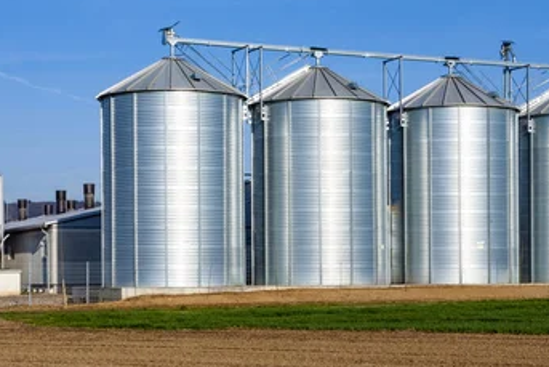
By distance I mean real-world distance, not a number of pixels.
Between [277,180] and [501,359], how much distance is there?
108 feet

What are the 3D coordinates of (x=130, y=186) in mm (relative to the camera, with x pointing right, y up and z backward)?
(-7065, -158, -56295)

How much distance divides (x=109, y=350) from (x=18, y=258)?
131 feet

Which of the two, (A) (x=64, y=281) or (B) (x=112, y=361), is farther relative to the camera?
(A) (x=64, y=281)

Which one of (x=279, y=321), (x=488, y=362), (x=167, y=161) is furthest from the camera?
(x=167, y=161)

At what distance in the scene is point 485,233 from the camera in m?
64.9

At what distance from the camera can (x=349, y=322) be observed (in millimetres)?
40281

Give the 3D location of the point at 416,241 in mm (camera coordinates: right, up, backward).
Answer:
(8022, -3239, -65191)

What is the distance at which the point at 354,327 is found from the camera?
127 feet

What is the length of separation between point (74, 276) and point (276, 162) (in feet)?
48.0

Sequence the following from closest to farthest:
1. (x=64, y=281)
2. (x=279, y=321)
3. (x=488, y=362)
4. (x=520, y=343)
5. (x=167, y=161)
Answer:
(x=488, y=362) → (x=520, y=343) → (x=279, y=321) → (x=167, y=161) → (x=64, y=281)

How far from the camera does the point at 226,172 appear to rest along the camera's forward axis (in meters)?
57.4

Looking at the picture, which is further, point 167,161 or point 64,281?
point 64,281

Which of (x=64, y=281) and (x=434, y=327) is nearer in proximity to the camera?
(x=434, y=327)

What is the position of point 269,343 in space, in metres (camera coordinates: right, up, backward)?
(-0.14, -4.62, -33.42)

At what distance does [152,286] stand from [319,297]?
8.16 metres

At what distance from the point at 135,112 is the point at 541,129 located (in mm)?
26967

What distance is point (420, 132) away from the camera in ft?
216

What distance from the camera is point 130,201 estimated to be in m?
56.3

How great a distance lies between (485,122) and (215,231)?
59.8ft

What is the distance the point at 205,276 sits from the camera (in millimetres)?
56766

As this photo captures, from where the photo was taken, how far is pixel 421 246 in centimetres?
6496

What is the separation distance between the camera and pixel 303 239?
59889mm
